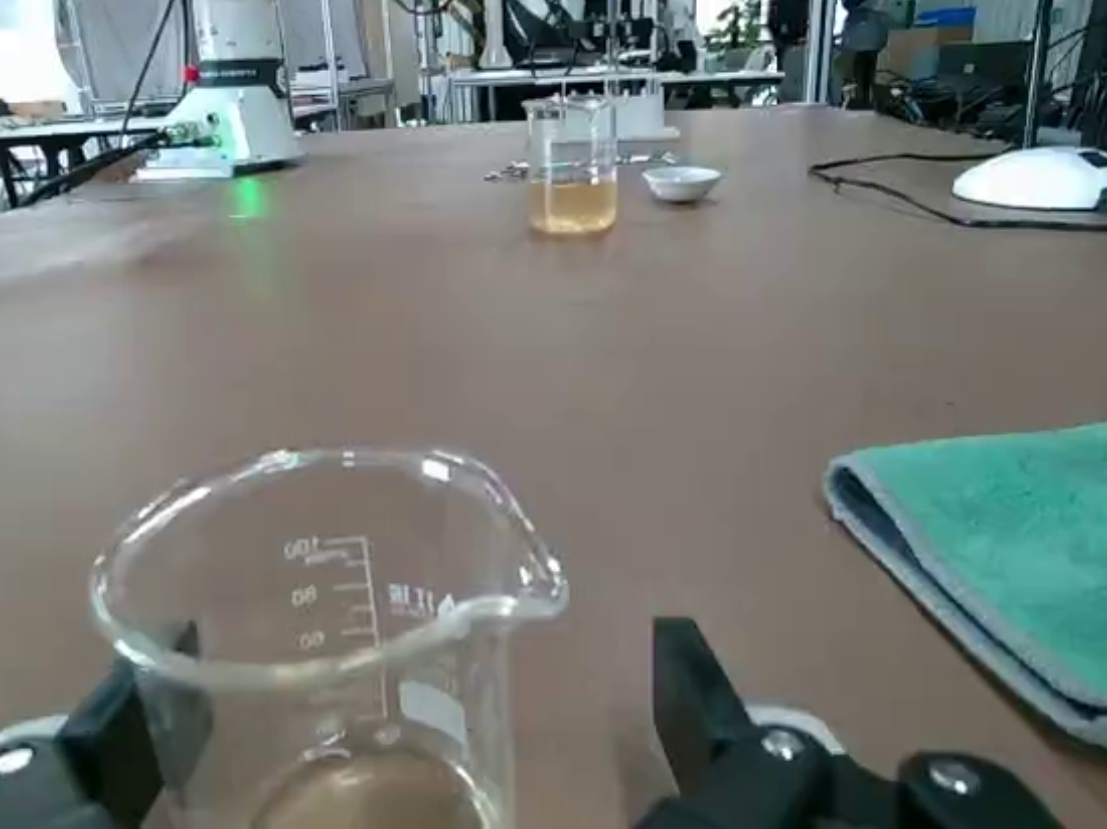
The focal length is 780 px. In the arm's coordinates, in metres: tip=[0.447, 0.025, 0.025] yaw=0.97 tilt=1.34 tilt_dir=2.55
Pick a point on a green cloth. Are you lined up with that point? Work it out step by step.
Green cloth: pixel (991, 526)
Where the gripper would land if lowered vertically: (440, 734)
Error right in the image: about 0.144 m
Error up in the image: about 0.049 m
Image right, in the arm's axes = (cos(yaw), sin(yaw)) = (cos(0.97), sin(0.97)) = (0.565, 0.825)
Image up, in the arm's axes = (-sin(yaw), cos(yaw)) = (-0.825, 0.565)
Move = error right * image right + error up * image up = 0.144 * (0.565, 0.825) + 0.049 * (-0.825, 0.565) = (0.041, 0.146) m
Target = tip + move = (0.447, 0.025) + (0.041, 0.146) = (0.488, 0.171) m
Length of the move = sqrt(0.041^2 + 0.146^2) = 0.152 m
Lined up (within 0.02 m)? 0.152 >= 0.02, so no
